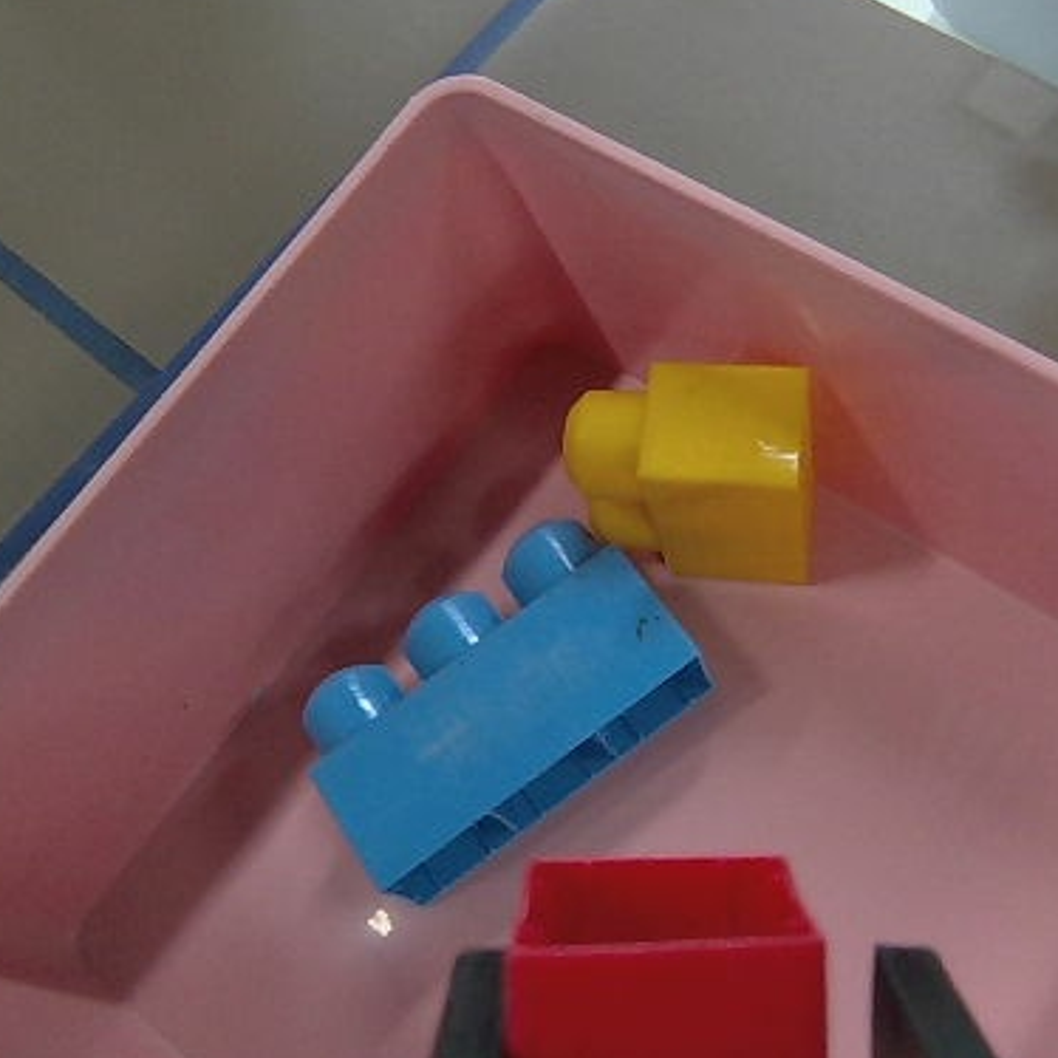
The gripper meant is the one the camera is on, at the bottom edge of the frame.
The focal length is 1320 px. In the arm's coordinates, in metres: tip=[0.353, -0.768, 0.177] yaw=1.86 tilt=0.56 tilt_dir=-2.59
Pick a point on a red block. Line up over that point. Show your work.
Red block: at (663, 1033)
Going straight down, the gripper lands at: (693, 1025)
Gap right in the image ~ 0.001 m
Gap up in the image ~ -0.003 m
Image right, in the arm's axes = (cos(yaw), sin(yaw)) = (cos(1.86), sin(1.86)) = (-0.285, 0.958)
Image up, in the arm's axes = (-sin(yaw), cos(yaw)) = (-0.958, -0.285)
Move = gap right * image right + gap up * image up = 0.001 * (-0.285, 0.958) + (-0.003) * (-0.958, -0.285) = (0.003, 0.002) m
New position = tip + move = (0.353, -0.768) + (0.003, 0.002) = (0.356, -0.766) m
Distance to move = sqrt(0.003**2 + 0.002**2) = 0.004 m
Lined up to begin with (within 0.02 m)? 0.004 < 0.02, so yes
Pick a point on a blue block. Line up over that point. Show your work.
Blue block: at (510, 736)
Going straight down, the gripper lands at: (693, 1025)
Gap right in the image ~ -0.055 m
Gap up in the image ~ 0.077 m
Image right, in the arm's axes = (cos(yaw), sin(yaw)) = (cos(1.86), sin(1.86)) = (-0.285, 0.958)
Image up, in the arm's axes = (-sin(yaw), cos(yaw)) = (-0.958, -0.285)
Move = gap right * image right + gap up * image up = -0.055 * (-0.285, 0.958) + 0.077 * (-0.958, -0.285) = (-0.058, -0.075) m
New position = tip + move = (0.353, -0.768) + (-0.058, -0.075) = (0.295, -0.843) m
Distance to move = sqrt((-0.058)**2 + (-0.075)**2) = 0.095 m
Lined up to begin with (within 0.02 m)? 0.095 >= 0.02, so no
